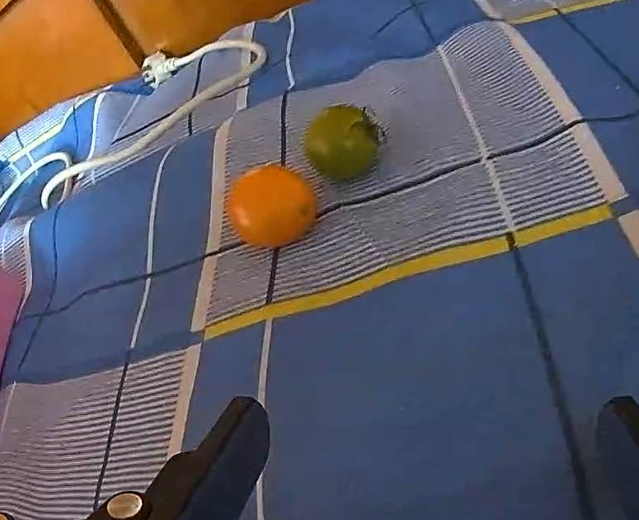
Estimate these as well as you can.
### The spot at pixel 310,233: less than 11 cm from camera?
Nope

